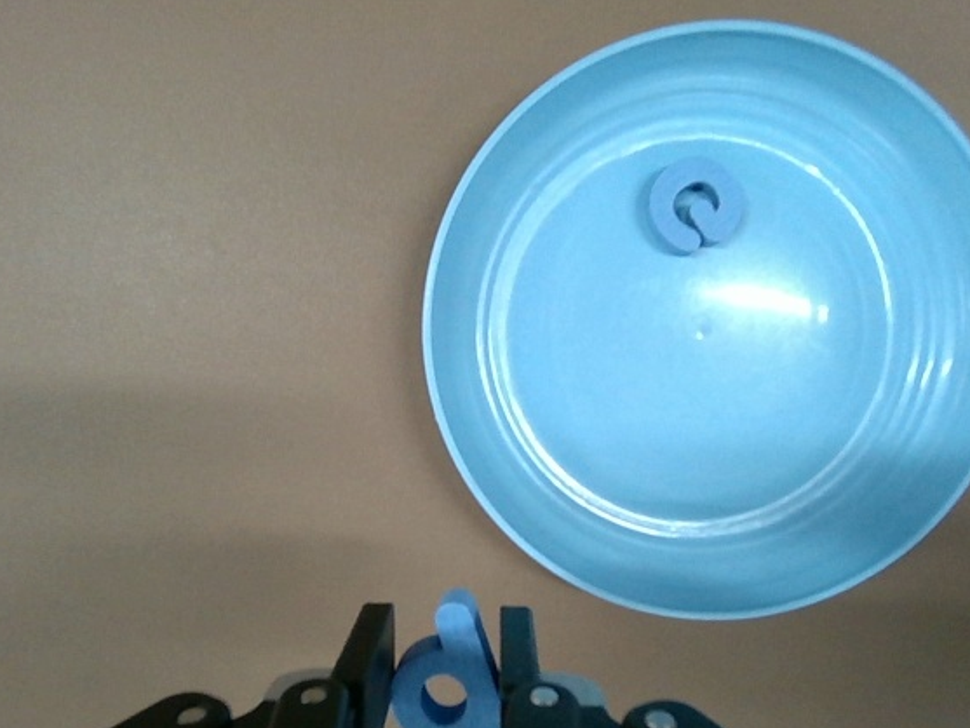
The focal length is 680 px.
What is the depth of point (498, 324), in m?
0.24
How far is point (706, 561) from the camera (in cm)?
24.4
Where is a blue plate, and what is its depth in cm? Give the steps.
Location: (723, 307)
Opposite edges: (698, 25), (747, 615)
Span in the image = √((747 - 698)² + (615 - 25)²) = 592 px
Real span ≈ 19.7 cm
Distance from the camera = focal length · real span / span in the image = 680 · 19.7 / 592 = 22.6 cm
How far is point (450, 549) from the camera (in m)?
0.26
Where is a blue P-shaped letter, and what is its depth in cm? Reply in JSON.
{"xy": [457, 653], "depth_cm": 14.8}
